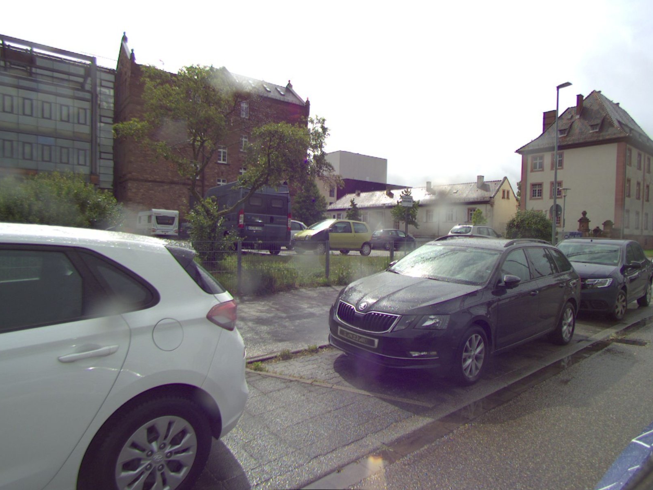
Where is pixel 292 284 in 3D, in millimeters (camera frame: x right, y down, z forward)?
(-811, 895, 9537)

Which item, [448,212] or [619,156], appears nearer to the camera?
[619,156]

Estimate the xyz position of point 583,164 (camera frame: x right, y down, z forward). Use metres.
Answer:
(29.01, -8.79, 46.29)

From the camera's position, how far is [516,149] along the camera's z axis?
51945mm

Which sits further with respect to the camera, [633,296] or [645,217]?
[645,217]

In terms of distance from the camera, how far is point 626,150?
43.2 m

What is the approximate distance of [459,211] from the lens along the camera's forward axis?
58732 mm

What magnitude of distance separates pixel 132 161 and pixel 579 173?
4919cm

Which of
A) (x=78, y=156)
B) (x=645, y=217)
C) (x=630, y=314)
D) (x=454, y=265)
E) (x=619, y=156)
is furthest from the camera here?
(x=645, y=217)

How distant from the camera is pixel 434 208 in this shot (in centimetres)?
6200

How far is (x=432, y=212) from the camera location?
62.7m

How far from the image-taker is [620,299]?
7.78 meters

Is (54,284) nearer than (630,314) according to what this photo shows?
Yes

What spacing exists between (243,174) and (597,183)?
47.6m

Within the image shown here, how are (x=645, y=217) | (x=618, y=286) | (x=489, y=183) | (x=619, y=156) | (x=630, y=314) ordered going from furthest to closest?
(x=489, y=183) → (x=645, y=217) → (x=619, y=156) → (x=630, y=314) → (x=618, y=286)

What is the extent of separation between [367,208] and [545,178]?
30900 mm

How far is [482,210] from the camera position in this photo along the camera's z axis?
5021 cm

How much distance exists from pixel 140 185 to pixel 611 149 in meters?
50.4

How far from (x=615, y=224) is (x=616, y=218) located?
3828 millimetres

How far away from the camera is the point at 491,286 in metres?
4.53

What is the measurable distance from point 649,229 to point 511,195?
15.8 metres

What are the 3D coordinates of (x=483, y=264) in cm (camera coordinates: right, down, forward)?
(264, 32, 688)

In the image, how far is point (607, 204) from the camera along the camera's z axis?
146 feet
